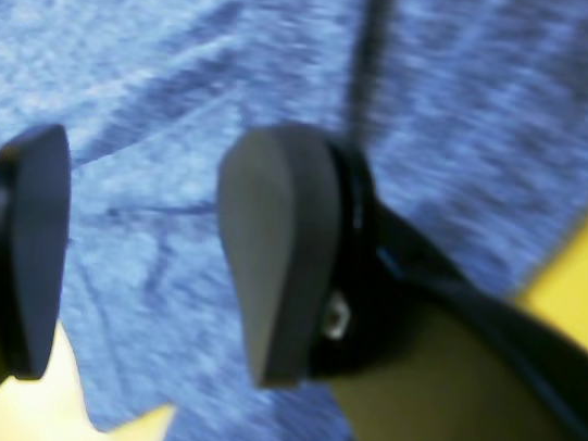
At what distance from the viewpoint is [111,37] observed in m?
0.222

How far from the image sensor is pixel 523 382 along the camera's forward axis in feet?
0.219

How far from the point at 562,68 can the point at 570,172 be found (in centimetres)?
2.4

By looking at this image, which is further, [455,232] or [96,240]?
[96,240]

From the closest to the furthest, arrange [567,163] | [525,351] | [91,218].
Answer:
[525,351], [567,163], [91,218]

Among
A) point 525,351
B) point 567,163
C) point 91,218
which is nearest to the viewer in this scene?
point 525,351

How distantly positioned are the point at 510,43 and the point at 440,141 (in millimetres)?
29

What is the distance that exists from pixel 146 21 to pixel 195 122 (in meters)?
0.047

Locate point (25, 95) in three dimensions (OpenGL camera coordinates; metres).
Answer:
(-0.119, 0.056, -0.244)

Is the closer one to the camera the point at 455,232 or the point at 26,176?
the point at 26,176

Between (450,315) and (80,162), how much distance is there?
0.182m

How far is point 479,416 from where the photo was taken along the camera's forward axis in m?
0.073

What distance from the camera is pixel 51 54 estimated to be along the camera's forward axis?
9.34 inches

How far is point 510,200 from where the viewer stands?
6.20 inches

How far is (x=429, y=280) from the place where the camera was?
85 millimetres

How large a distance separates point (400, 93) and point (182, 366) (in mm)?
119

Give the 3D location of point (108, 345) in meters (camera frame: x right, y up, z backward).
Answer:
(-0.075, -0.051, -0.231)

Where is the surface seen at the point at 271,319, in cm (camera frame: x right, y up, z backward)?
(-0.4, -1.5, -9.2)

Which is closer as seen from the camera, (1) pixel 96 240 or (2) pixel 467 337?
(2) pixel 467 337

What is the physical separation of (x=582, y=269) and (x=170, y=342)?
131mm

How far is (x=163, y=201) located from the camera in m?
0.207

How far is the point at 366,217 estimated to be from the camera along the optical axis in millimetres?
89

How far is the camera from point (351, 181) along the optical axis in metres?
0.089
